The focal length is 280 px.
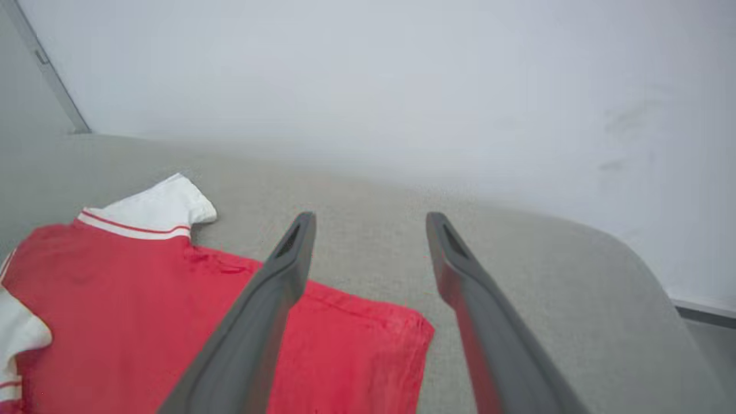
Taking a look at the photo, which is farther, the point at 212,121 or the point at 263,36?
the point at 212,121

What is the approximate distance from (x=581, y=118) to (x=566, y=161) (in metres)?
0.083

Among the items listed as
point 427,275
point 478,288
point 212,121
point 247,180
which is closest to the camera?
point 478,288

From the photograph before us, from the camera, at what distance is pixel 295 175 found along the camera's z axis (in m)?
0.481

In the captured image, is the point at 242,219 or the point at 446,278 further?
the point at 242,219

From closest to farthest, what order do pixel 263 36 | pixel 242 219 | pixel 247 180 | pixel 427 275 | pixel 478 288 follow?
1. pixel 478 288
2. pixel 427 275
3. pixel 242 219
4. pixel 247 180
5. pixel 263 36

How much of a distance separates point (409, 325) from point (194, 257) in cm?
24.5

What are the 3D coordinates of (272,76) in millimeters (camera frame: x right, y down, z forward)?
(-196, -263, 590)

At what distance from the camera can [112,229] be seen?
0.343 meters

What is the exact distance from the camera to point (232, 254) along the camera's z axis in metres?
0.323

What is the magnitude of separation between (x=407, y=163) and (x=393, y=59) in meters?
0.208

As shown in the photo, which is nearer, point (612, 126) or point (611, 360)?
point (611, 360)

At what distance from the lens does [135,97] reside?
29.34 inches

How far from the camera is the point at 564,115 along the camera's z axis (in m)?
0.479

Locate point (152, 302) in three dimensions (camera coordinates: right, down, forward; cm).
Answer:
(-20.8, 9.9, 26.9)

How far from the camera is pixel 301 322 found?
26.1 centimetres

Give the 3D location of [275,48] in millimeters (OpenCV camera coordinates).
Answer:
(-179, -302, 553)

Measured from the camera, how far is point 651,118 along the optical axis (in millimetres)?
441

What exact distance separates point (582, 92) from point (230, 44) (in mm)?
663

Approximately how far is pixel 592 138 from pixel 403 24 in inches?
15.13

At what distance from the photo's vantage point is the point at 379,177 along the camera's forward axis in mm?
650

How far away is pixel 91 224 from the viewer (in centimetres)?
35.0

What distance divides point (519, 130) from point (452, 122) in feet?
0.393
